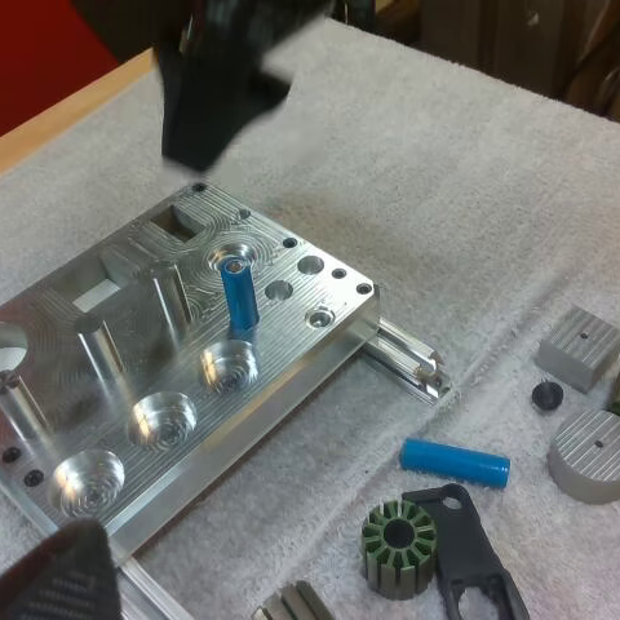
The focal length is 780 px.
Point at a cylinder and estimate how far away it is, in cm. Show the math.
Position in the image: (481, 468)
Edge pixels: (401, 451), (508, 473)
Span in pixels = √((508 - 401)² + (473 - 451)²) = 109 px
True span ≈ 6.3 cm
Distance from the camera = focal length × true span / span in pixels = 780 × 6.3 / 109 = 45.1 cm
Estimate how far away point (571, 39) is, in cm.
141.0
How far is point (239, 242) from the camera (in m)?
0.533
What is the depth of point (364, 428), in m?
0.494
